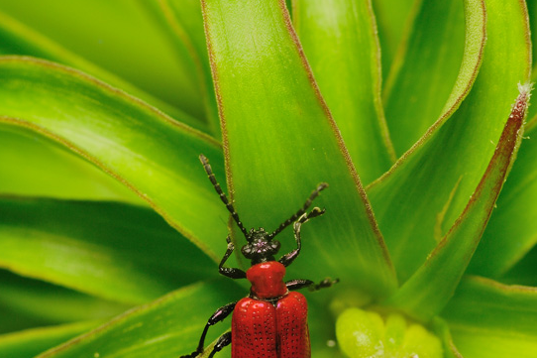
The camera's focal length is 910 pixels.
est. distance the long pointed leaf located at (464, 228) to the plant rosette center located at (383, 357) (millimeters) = 8
